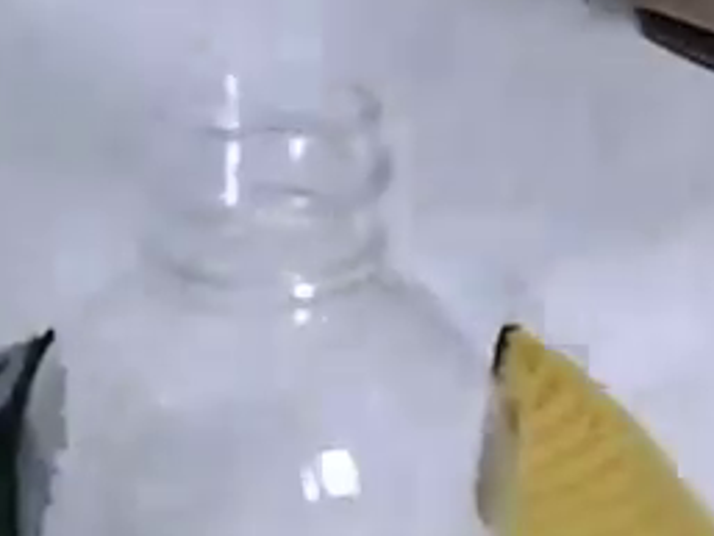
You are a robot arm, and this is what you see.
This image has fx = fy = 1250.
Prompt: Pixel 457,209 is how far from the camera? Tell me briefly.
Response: The depth is 6.4 inches.

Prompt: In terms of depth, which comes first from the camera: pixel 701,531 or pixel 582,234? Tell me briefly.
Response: Pixel 701,531 is closer to the camera.

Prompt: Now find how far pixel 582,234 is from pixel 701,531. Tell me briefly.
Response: Around 2.6 inches, point to point.

